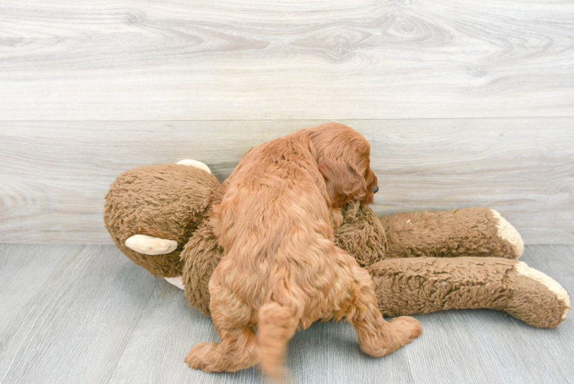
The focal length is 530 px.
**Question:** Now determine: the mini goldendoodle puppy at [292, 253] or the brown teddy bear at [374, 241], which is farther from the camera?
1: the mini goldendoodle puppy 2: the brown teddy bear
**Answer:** 2

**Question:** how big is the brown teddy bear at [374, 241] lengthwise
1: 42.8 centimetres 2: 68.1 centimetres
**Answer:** 2

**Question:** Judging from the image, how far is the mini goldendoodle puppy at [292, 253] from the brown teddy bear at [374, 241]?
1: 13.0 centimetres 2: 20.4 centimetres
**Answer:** 2

